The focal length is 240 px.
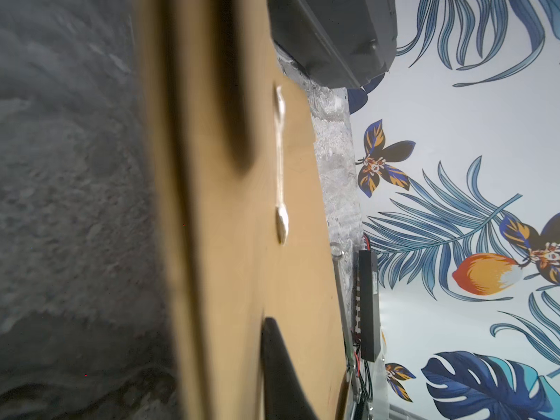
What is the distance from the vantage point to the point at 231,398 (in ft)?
0.218

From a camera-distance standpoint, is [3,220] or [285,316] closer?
[3,220]

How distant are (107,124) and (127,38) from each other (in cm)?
3.3

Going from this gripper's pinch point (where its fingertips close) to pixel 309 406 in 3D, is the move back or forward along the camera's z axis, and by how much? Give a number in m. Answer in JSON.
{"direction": "back", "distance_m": 0.037}

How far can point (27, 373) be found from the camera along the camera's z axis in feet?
0.196

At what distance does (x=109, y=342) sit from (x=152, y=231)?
0.037m

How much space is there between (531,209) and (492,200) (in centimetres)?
4.7

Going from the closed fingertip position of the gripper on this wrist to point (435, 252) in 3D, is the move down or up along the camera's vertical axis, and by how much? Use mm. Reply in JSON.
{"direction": "down", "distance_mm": 30}

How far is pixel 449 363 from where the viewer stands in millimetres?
532

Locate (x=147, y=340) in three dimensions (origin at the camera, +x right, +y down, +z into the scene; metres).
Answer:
(-0.051, 0.047, 0.089)

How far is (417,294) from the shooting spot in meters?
0.525

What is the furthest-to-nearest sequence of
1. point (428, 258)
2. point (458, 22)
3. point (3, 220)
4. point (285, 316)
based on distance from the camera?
point (428, 258) > point (458, 22) > point (285, 316) > point (3, 220)

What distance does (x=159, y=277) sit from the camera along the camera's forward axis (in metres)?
0.093

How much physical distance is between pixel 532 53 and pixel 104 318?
544 mm

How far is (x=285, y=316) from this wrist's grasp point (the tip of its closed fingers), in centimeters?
7.5

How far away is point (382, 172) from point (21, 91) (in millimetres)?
511

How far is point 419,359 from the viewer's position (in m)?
0.565

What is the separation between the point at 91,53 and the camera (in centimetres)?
7.1

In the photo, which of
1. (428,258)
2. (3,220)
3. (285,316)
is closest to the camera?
(3,220)

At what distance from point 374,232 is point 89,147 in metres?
0.535

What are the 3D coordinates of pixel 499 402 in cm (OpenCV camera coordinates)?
(41.7, 34.5, 50.7)

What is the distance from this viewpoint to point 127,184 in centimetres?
8.2

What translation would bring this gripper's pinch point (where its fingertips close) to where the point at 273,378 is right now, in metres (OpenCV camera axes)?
(0.006, -0.002, -0.030)

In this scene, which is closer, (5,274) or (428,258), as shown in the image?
(5,274)

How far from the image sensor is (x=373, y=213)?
20.49 inches

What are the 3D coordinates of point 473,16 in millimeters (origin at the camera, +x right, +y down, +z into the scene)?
(285, -269, 361)
